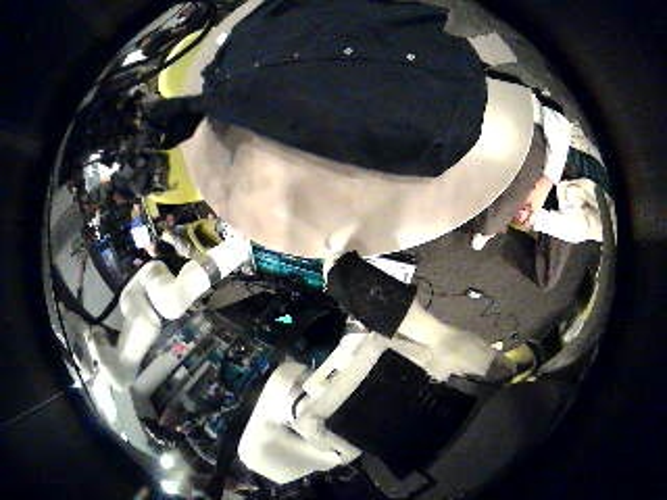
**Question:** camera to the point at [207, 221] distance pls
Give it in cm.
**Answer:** Close to 135.6cm.

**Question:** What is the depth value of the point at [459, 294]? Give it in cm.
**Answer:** Approximately 96.3cm.

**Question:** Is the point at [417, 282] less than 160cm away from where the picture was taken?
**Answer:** Yes

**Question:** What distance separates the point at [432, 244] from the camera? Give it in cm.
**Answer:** The camera is 91.5cm from the point at [432, 244].

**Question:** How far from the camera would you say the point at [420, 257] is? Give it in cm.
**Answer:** Maybe 98.5cm.

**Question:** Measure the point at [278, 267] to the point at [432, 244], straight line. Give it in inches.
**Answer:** 37.4in

